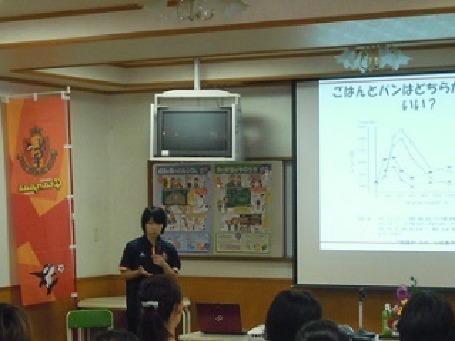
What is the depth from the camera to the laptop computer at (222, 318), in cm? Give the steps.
Opposite edges: (195, 318), (241, 318)
Physical size parallel to the image plane: about 30.1 cm
Apparent size = 241 - 195 = 46 px
Focal length: about 1010 px
Distance from the camera = focal length * physical size / apparent size = 1010 * 30.1 / 46 = 660.9 cm
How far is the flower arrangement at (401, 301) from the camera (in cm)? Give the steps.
Opposite edges: (410, 277), (386, 333)
Physical size parallel to the image plane: about 39.2 cm
Apparent size = sqrt((410 - 386)^2 + (333 - 277)^2) = 61 px
Distance from the camera = focal length * physical size / apparent size = 1010 * 39.2 / 61 = 649.0 cm
